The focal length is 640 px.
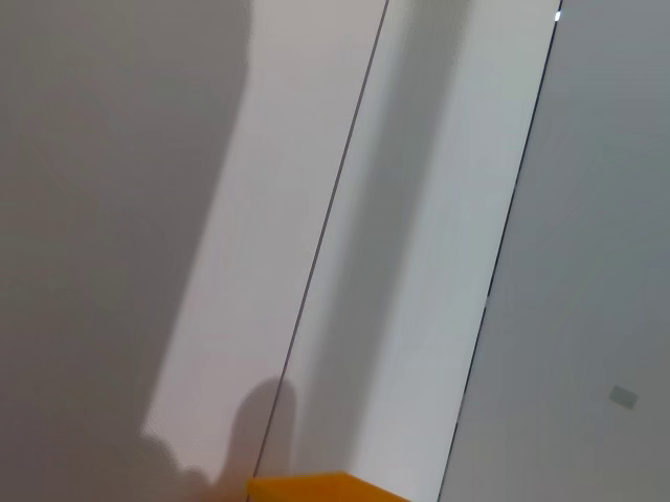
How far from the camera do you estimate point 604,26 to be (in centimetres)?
92.8

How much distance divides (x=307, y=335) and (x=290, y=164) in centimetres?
16.4

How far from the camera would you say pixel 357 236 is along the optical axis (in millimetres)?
651

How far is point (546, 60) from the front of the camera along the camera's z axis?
965 mm

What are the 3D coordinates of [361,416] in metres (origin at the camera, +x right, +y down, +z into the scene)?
(0.037, 0.179, 0.701)

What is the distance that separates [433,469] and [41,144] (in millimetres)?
676

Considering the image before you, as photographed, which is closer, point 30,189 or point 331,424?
point 30,189

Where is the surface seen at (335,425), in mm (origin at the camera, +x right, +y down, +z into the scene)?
(8, 178, 665)

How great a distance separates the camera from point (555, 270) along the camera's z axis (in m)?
0.879

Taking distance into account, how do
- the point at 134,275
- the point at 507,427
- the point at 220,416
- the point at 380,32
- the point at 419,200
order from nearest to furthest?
the point at 134,275
the point at 220,416
the point at 380,32
the point at 419,200
the point at 507,427

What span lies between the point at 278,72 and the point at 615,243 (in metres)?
0.542

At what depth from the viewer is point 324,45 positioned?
57.1 cm

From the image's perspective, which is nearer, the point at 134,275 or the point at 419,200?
the point at 134,275

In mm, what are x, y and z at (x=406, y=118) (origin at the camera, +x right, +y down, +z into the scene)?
(86, -148, 696)

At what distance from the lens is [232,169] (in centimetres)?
50.5

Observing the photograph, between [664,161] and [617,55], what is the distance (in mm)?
176

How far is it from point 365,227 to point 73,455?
13.85 inches

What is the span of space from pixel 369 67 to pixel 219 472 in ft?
1.310

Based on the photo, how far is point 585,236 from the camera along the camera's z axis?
870 mm

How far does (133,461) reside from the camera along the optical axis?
468 mm

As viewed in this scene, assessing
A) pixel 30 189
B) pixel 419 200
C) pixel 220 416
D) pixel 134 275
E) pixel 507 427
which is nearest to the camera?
pixel 30 189

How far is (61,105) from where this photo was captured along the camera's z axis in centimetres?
38.9

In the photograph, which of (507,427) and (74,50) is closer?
(74,50)
